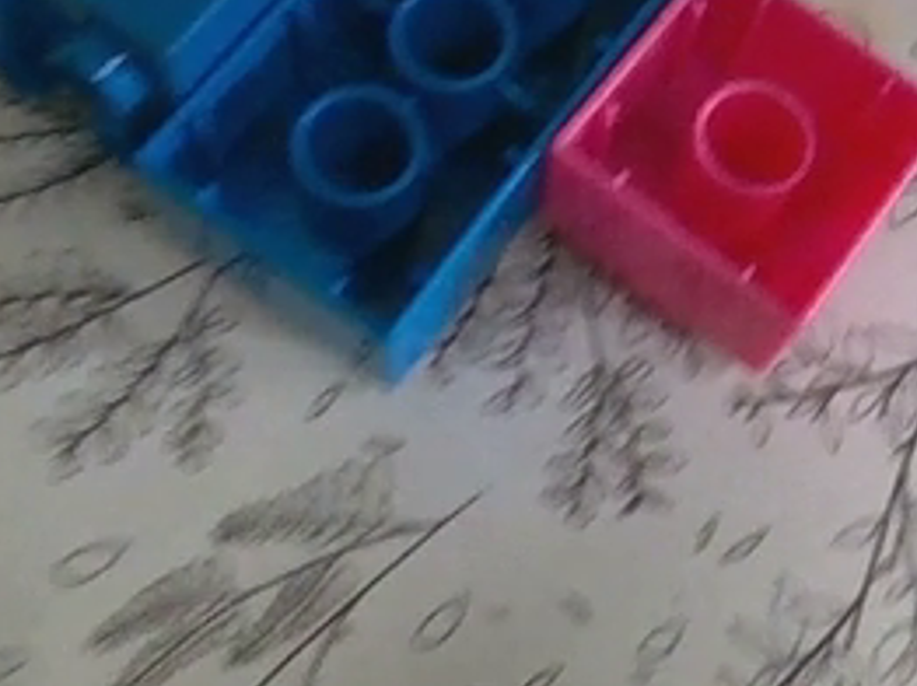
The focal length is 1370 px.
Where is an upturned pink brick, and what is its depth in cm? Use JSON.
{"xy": [743, 148], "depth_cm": 14.8}
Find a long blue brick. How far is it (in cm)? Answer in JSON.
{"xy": [432, 82], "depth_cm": 14.0}
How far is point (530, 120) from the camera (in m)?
0.145
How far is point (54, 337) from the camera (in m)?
0.148
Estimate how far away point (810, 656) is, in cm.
14.9
